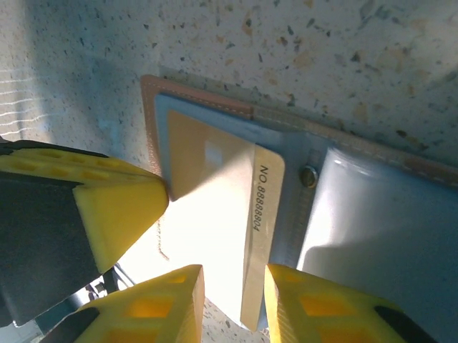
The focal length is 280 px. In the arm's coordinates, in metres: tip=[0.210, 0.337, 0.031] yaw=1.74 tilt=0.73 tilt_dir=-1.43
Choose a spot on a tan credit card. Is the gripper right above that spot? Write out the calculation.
Tan credit card: pixel (207, 214)
Where the gripper would land: (249, 265)
Error right in the image ≈ -0.020 m
Error up in the image ≈ 0.013 m
Image right, in the arm's axes = (cos(yaw), sin(yaw)) = (cos(1.74), sin(1.74)) = (-0.168, 0.986)
Image up, in the arm's axes = (-sin(yaw), cos(yaw)) = (-0.986, -0.168)
Move = error right × image right + error up × image up = -0.020 × (-0.168, 0.986) + 0.013 × (-0.986, -0.168) = (-0.009, -0.022) m
New position = tip + move = (0.210, 0.337) + (-0.009, -0.022) = (0.201, 0.315) m
Length of the move = √((-0.009)² + (-0.022)²) = 0.024 m
Lined up (within 0.02 m)? 0.024 ≥ 0.02, so no
